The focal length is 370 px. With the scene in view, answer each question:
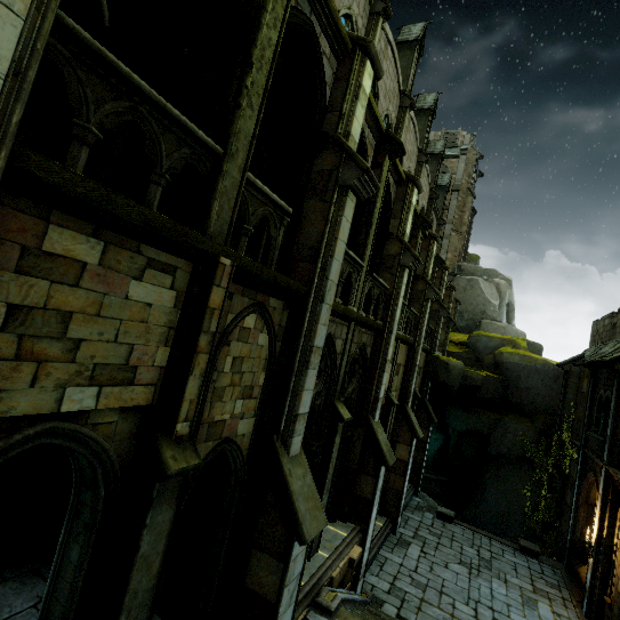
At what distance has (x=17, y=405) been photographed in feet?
10.7

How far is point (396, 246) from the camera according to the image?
12.8 m

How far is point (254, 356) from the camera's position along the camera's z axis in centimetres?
642

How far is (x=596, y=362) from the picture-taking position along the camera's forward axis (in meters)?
17.5

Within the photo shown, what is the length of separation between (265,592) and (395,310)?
8643 millimetres

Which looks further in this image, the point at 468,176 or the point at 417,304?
the point at 468,176

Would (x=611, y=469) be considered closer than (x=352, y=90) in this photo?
No

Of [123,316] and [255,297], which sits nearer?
[123,316]

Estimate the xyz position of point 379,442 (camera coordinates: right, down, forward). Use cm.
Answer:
(224, 424, 1193)

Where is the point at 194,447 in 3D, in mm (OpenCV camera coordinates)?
(-1526, 1802, 4906)

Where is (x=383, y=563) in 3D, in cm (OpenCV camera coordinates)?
(283, 979, 1453)

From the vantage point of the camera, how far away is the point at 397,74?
19.2 meters

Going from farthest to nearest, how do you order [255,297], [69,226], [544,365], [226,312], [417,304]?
[544,365]
[417,304]
[255,297]
[226,312]
[69,226]

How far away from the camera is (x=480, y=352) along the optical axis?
29033 millimetres

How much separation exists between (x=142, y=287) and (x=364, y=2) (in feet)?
54.6

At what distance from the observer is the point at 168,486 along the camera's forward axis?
4.60 m

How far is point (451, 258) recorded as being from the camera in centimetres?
3864

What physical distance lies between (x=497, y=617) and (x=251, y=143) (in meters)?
16.7

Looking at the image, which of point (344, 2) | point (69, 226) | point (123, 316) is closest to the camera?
point (69, 226)

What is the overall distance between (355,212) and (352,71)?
11.8ft

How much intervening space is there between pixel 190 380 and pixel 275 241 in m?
2.93

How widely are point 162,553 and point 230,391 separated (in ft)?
7.31

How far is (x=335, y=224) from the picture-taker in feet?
24.0
